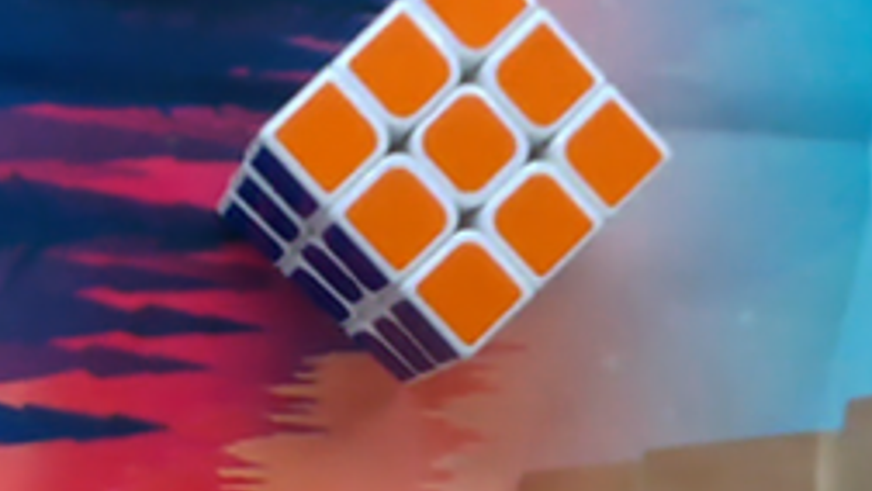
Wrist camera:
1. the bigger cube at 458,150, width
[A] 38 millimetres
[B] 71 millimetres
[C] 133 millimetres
B
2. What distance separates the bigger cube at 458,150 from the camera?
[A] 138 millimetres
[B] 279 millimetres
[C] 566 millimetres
B
